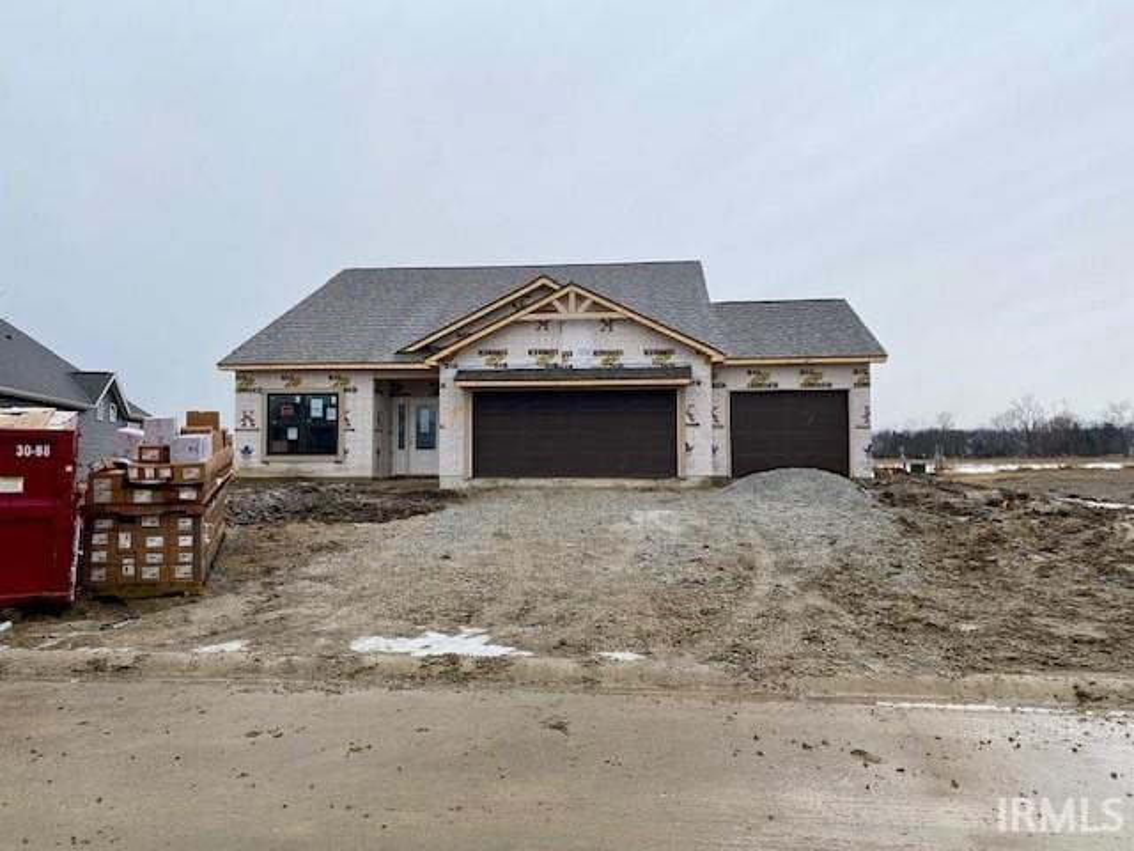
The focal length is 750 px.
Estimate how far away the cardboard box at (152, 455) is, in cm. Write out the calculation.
Edge pixels: (135, 453), (170, 456)
Physical size ≈ 36.4 cm
Size in the image = √((170 − 135)² + (456 − 453)²) = 35 px
Depth = focal length × physical size / size in the image = 750 × 36.4 / 35 = 780.0 cm
